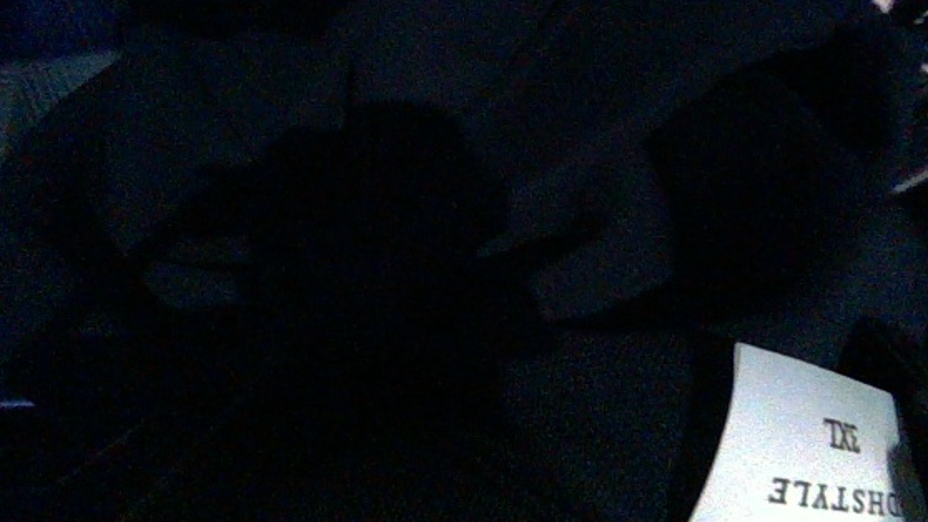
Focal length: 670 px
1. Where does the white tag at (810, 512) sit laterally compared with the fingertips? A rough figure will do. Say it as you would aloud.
Right by twenty-five millimetres.
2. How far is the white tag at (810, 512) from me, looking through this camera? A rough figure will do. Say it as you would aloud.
Seventy-seven millimetres.
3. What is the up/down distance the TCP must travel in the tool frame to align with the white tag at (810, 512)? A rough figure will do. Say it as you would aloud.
Down by two millimetres.
